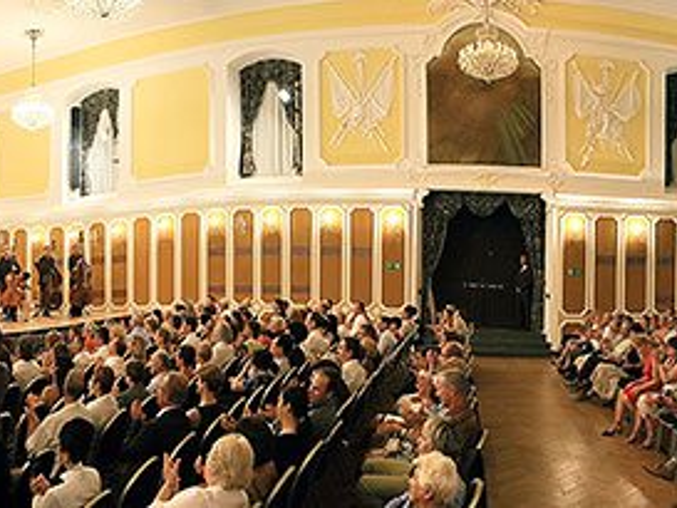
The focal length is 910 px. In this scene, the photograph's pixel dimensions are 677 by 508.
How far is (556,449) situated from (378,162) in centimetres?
834

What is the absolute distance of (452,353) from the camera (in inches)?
277

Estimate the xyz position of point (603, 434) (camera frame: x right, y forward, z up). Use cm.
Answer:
(235, 783, -160)

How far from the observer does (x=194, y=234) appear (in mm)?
16277

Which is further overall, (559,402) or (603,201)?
(603,201)

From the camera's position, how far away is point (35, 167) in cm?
1956

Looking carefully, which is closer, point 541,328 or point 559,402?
point 559,402

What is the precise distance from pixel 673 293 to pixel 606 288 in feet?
4.75

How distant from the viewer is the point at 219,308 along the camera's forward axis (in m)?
13.4

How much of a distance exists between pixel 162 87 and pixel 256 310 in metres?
4.60

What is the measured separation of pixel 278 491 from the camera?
3.52 m

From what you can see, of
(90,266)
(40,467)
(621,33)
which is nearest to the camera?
(40,467)

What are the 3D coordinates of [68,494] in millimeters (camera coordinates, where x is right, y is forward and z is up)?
(-1018, 3647, -922)

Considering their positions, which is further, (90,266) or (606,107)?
(90,266)

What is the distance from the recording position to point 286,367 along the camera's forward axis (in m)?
6.94

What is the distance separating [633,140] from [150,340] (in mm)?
9344

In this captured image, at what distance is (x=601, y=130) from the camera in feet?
48.4

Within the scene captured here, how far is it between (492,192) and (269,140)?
3.93 m

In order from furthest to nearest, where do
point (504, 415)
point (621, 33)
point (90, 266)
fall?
point (90, 266) > point (621, 33) > point (504, 415)

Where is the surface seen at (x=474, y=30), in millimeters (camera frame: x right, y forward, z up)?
(2244, 14662, 3635)

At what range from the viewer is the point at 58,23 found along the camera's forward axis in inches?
633

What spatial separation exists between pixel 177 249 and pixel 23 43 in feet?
16.0

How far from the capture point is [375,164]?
14.9 meters
